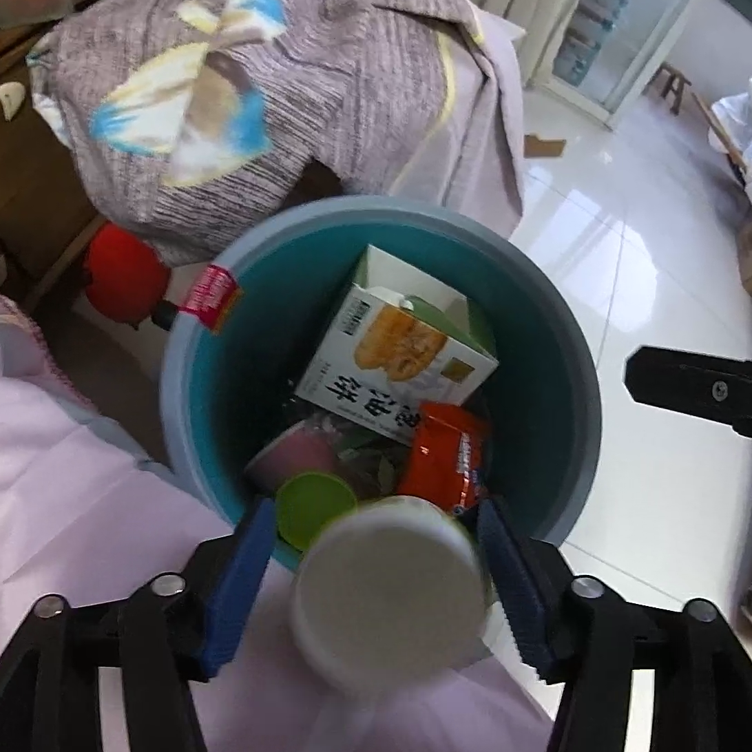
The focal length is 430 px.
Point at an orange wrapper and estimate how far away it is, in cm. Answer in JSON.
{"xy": [449, 456], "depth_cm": 24.7}
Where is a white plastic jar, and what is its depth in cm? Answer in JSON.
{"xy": [390, 593], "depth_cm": 9.8}
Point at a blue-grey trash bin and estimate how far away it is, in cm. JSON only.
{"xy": [580, 380], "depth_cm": 22.4}
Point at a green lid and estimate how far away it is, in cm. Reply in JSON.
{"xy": [315, 507], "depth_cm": 26.1}
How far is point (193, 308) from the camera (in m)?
0.20
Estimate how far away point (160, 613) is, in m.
0.06
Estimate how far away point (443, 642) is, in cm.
9.5
